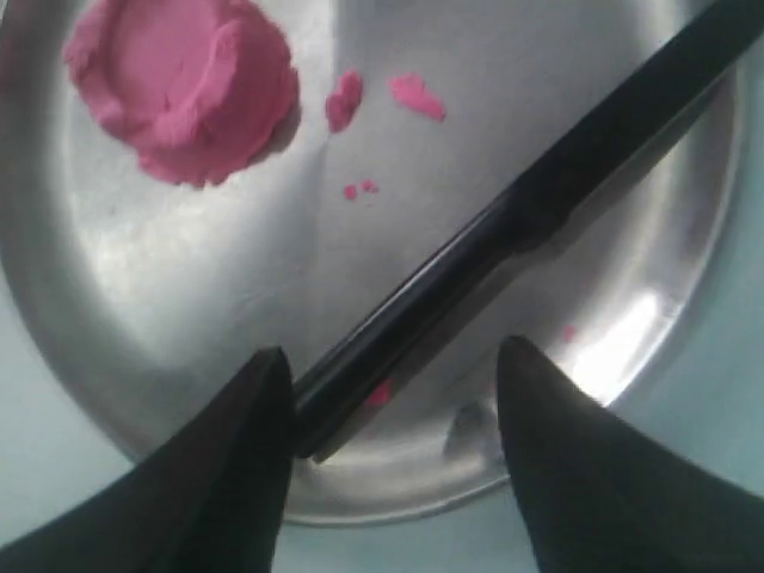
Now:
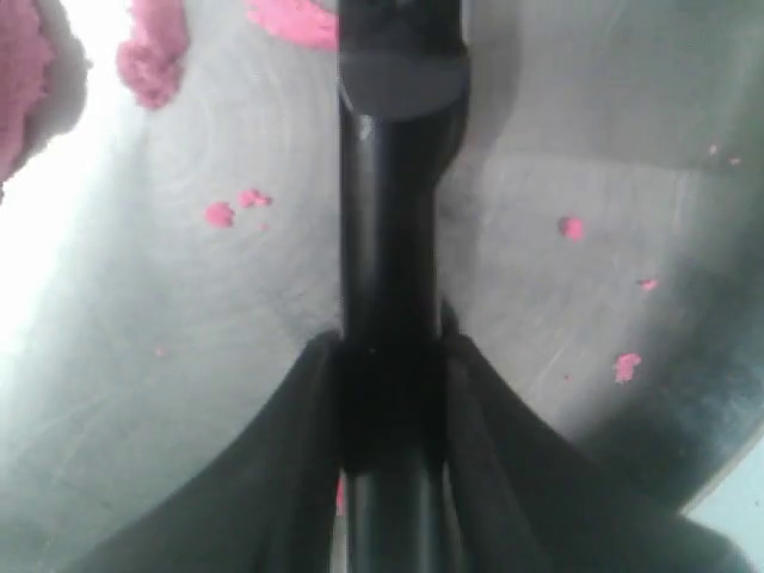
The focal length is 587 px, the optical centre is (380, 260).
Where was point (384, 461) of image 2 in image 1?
[403, 347]
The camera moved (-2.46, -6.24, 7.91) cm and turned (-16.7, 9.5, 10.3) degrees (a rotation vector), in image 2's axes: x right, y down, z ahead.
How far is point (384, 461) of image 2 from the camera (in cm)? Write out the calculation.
In image 1: (403, 347)
Lens distortion: small
Corrected for the turn = (403, 347) rotated by (16.7, -9.5, -10.3) degrees = (305, 179)
Disparity in y = 179 - 461 = -282 px
Pixels from centre = 179 - 260 = -81 px
Depth = (focal length * move down - pixels from centre * move ahead) / disparity = (587 * (-6.24) - (-81) * 7.91) / (-282) = (-3662.88 - (-640.71)) / (-282) = -3022.17 / (-282) = 10.7 cm
